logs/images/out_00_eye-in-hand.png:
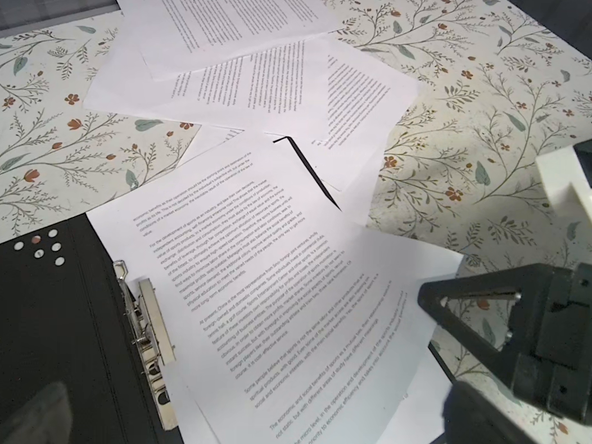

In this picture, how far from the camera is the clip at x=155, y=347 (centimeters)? About 30.6cm.
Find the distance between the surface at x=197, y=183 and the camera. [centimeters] About 39.2cm.
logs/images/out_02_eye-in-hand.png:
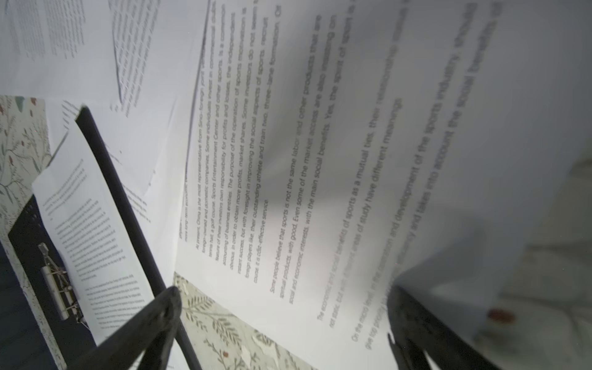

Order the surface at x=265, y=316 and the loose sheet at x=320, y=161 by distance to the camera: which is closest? The loose sheet at x=320, y=161.
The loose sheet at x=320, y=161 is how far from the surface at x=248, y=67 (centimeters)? About 5.6cm.
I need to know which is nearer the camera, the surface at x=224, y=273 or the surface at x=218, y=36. The surface at x=218, y=36.
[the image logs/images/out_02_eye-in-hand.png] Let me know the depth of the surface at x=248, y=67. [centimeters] About 10.3cm.
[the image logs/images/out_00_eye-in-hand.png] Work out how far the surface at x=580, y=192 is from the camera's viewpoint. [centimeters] About 22.8cm.
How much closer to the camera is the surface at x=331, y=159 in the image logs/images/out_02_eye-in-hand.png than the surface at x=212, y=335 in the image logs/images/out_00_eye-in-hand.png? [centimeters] 23.0cm.
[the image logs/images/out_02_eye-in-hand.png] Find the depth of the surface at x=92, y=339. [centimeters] About 31.0cm.
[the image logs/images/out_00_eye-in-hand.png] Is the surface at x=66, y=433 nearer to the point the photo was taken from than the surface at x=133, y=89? Yes.
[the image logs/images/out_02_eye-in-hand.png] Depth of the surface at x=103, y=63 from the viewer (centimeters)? About 15.7cm.
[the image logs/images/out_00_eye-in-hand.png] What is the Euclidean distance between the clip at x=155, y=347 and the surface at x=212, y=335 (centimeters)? About 4.7cm.
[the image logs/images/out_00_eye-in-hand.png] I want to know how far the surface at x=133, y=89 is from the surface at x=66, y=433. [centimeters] About 42.8cm.
